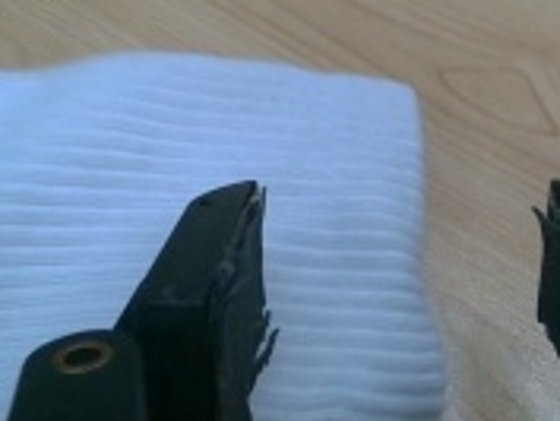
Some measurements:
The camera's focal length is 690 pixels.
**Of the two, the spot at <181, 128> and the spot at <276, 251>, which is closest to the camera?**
the spot at <276, 251>

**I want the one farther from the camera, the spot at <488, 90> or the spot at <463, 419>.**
the spot at <488, 90>

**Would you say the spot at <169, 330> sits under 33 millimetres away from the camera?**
nope

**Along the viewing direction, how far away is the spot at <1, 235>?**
~141 millimetres

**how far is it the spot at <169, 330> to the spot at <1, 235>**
~83 millimetres

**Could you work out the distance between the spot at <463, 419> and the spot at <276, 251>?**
~47 millimetres

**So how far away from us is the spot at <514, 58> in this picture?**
~160 millimetres

